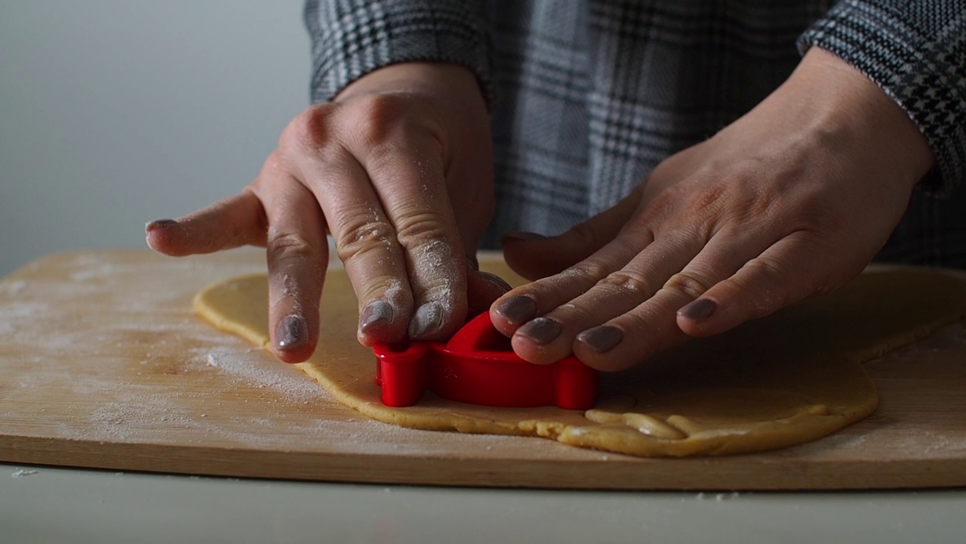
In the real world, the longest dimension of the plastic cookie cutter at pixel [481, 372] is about 3.3in.
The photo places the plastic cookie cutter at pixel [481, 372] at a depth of 20.5in.
